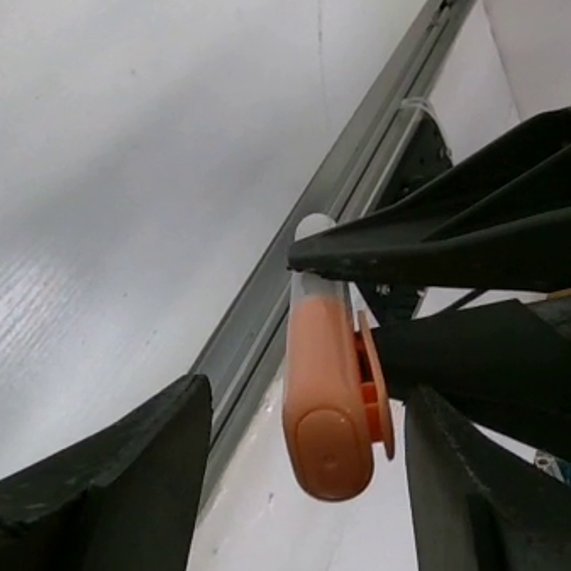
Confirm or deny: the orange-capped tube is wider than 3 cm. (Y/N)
N
